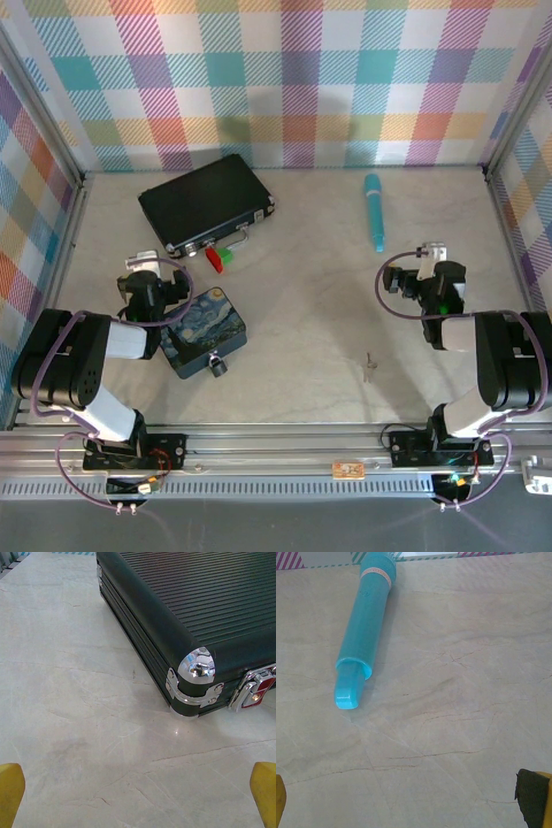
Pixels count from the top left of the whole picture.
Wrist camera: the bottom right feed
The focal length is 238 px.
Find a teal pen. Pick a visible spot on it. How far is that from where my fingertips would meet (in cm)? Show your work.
Where the fingertips would meet: pixel (402, 786), depth ≈ 9.3 cm
Teal pen: pixel (366, 619), depth ≈ 22.4 cm
Forward = object depth − fingertip depth = 22.4 − 9.3 = 13.1 cm
Right of the fingertips ≈ -3.2 cm
Down from the fingertips ≈ -10.9 cm
Distance = √(forward² + right² + down²) = √(13.1² + (-3.2)² + (-10.9)²) = 17.3 cm
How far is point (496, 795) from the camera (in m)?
0.148
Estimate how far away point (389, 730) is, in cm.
18.4
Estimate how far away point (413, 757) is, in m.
0.169
